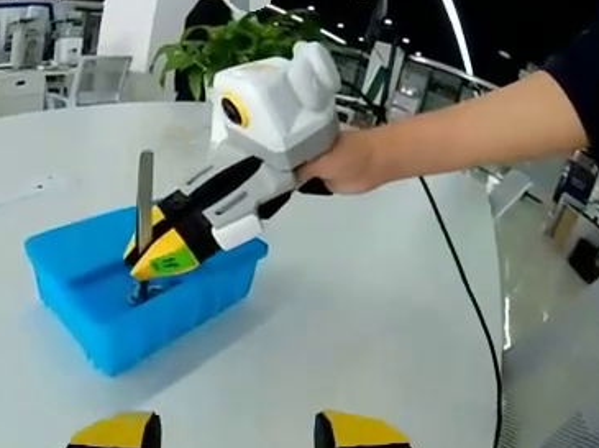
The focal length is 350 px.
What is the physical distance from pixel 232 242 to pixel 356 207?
16.44 inches

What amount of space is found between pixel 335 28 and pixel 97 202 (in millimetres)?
5567

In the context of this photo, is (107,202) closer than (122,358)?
No

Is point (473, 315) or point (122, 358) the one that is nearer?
point (122, 358)

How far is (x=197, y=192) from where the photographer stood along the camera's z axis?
25.3 cm

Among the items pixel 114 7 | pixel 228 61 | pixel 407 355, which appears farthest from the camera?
pixel 114 7

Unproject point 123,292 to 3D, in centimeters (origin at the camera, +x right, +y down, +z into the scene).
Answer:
(-14.3, 5.6, 25.5)

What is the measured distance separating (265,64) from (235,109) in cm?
3.7

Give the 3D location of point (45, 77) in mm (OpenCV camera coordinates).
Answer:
(-1745, -1130, 1840)

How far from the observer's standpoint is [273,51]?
1.953 feet

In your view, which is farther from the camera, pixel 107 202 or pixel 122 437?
pixel 107 202

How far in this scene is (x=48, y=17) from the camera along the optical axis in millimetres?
3757

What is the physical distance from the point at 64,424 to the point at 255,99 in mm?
229

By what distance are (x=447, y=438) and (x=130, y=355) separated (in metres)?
0.242

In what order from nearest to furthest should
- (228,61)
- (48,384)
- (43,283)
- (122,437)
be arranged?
(122,437) < (48,384) < (43,283) < (228,61)

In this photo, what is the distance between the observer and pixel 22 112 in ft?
5.894

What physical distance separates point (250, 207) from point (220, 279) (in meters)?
0.063

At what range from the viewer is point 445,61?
4975 mm

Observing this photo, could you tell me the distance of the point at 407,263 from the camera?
46.9 centimetres

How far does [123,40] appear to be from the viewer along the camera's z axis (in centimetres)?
272.3

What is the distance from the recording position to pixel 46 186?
1.259 feet

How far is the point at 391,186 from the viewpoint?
0.850 meters

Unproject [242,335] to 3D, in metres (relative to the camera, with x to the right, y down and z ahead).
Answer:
(-0.044, 0.087, 0.259)
